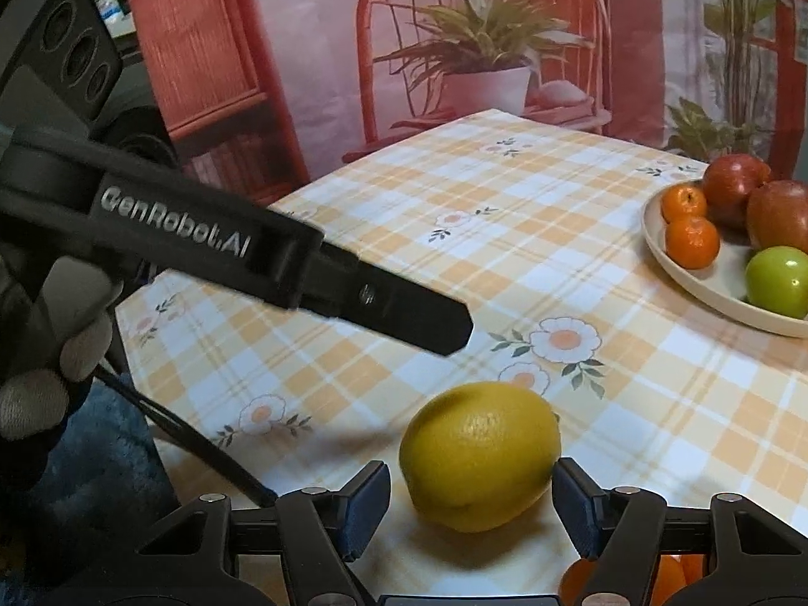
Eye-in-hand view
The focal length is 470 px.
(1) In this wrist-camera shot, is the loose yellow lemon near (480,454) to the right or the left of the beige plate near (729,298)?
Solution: Left.
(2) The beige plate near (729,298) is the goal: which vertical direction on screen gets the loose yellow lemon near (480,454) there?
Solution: Up.
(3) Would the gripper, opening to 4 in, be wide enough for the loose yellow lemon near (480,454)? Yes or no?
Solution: Yes.
